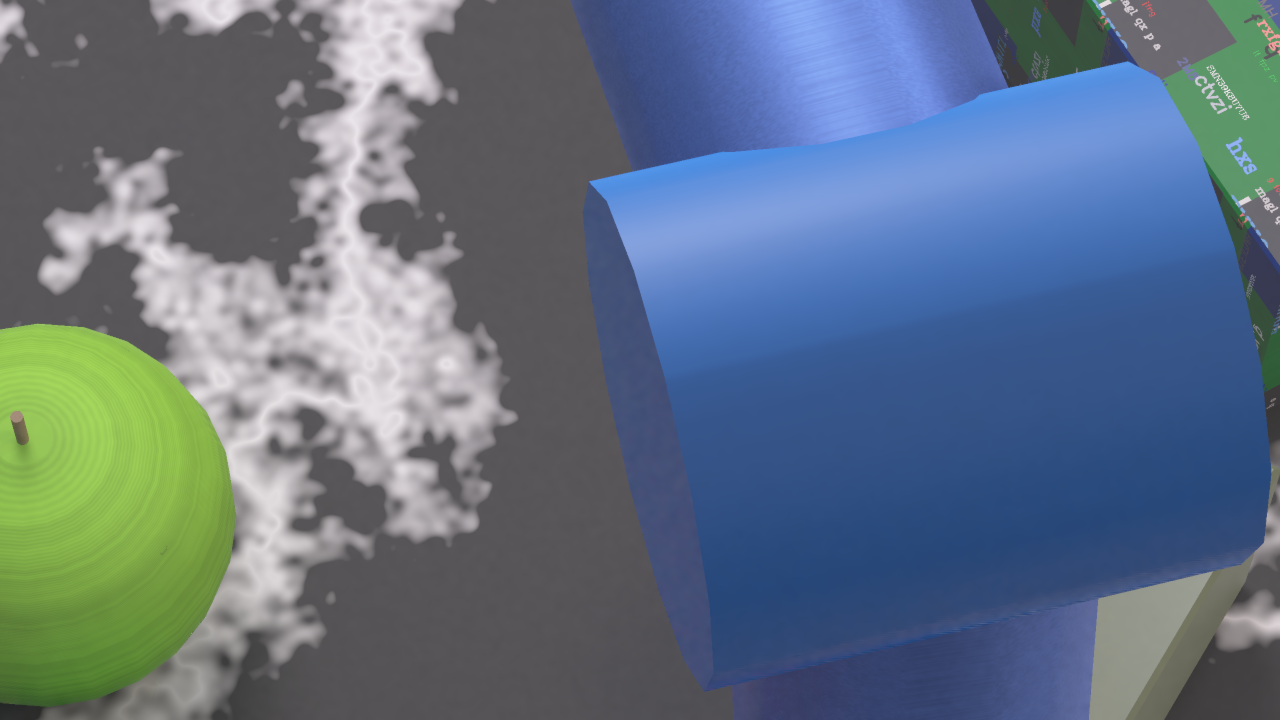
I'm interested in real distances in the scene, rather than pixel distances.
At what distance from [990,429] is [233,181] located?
0.513 meters

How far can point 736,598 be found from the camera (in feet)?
1.582

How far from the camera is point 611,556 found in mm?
936

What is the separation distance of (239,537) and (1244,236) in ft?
0.720

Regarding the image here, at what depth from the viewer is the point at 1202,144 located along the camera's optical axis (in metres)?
0.905

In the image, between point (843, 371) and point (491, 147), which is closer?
point (843, 371)

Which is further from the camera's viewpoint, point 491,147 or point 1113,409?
point 491,147

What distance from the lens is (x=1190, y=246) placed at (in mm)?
483

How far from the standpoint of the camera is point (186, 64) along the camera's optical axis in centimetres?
98.8

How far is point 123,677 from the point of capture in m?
0.888

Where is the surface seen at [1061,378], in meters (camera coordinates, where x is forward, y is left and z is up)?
(0.481, -0.046, -0.002)

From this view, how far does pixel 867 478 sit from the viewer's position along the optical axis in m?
0.479

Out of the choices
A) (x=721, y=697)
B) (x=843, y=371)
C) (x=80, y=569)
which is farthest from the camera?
(x=721, y=697)

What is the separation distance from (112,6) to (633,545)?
0.578ft

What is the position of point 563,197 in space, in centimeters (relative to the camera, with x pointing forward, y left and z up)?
(97.4, 1.7, 3.6)

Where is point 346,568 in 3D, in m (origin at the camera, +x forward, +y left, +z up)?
(0.934, 0.062, -0.044)

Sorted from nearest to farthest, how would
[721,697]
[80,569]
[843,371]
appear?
[843,371]
[80,569]
[721,697]

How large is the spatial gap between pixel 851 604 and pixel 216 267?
0.493 meters

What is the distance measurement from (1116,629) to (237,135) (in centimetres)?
23.8

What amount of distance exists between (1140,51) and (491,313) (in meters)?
0.153

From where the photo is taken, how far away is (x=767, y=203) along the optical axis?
1.602ft

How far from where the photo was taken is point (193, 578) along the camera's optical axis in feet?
2.895

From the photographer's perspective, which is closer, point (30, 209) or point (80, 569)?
point (80, 569)
